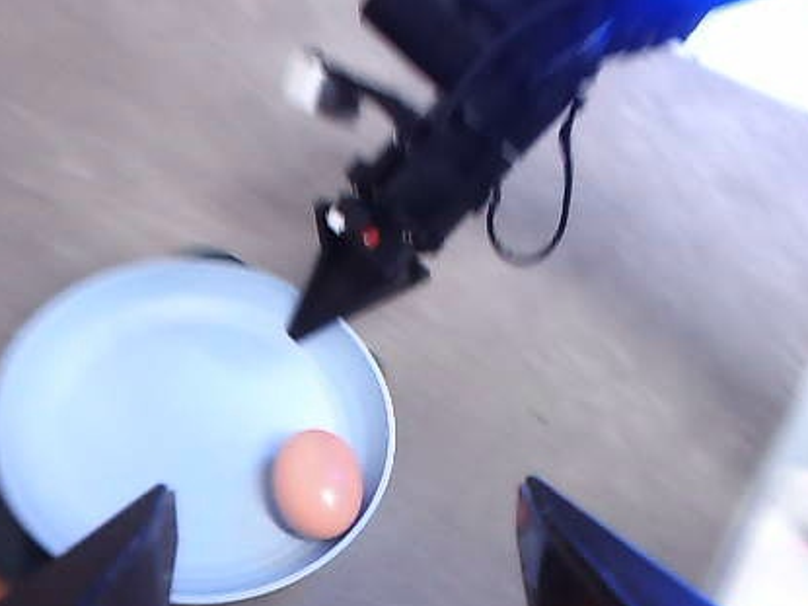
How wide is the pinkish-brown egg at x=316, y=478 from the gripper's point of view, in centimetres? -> 4.7 cm
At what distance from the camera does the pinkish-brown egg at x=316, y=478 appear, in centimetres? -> 46.7 cm
